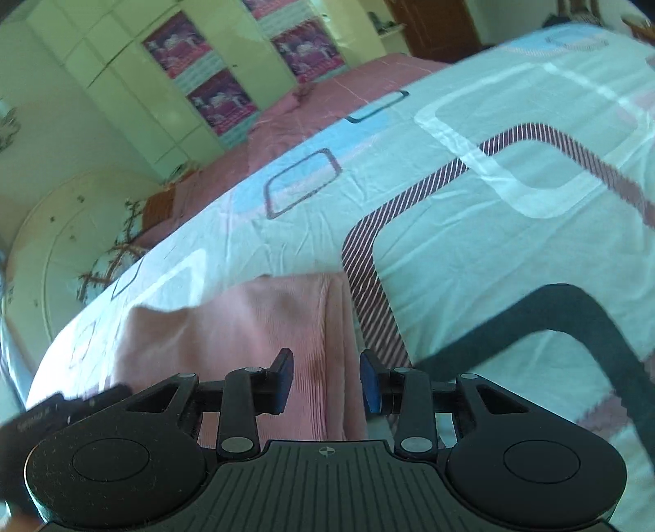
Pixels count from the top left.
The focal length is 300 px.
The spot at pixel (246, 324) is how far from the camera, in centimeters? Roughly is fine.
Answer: 21
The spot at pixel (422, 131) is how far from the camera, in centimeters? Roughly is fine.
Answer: 31
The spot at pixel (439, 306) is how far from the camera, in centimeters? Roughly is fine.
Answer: 19
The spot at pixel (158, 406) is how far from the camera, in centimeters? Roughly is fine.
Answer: 7
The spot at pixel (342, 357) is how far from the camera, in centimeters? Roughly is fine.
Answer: 18
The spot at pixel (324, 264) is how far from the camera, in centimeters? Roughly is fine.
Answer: 27
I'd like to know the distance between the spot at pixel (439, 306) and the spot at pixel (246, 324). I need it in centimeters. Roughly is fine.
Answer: 13
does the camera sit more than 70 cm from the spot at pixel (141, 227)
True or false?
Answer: True
